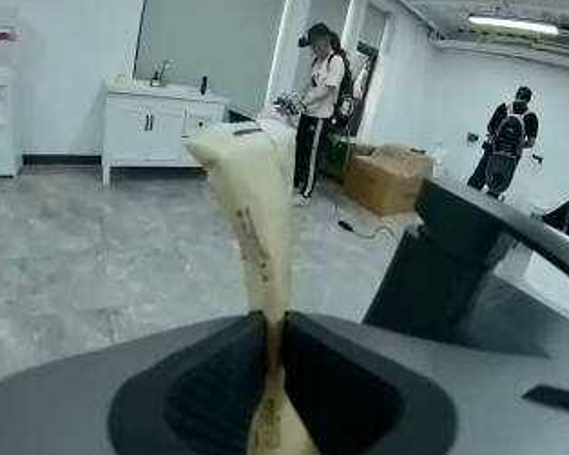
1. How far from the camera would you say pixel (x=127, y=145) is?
Its depth is about 6.1 ft.
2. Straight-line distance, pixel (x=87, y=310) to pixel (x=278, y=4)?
Looks like 10.7 ft.
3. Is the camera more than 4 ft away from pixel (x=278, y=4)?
yes
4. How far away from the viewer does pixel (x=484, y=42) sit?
Roughly 10.4 ft from the viewpoint.
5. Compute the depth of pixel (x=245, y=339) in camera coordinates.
0.3 ft, roughly.
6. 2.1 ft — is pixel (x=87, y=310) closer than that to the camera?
no
